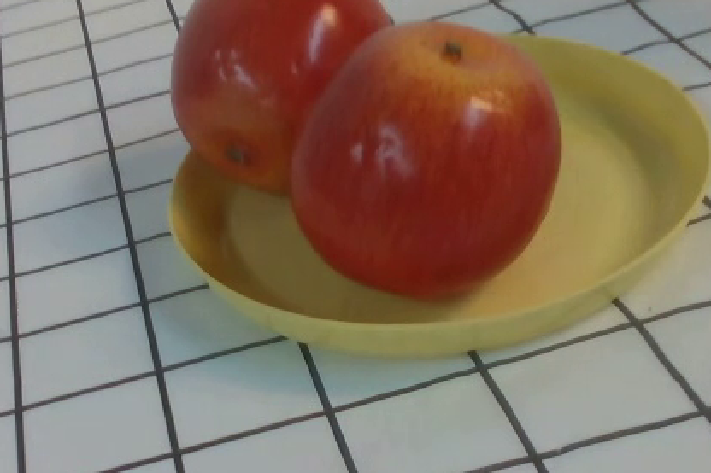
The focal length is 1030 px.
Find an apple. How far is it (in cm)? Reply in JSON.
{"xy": [424, 169], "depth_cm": 28.8}
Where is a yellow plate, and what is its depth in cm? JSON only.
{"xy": [638, 142], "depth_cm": 36.7}
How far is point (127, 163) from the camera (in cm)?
44.5
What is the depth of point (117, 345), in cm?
35.6
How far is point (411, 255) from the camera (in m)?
0.30
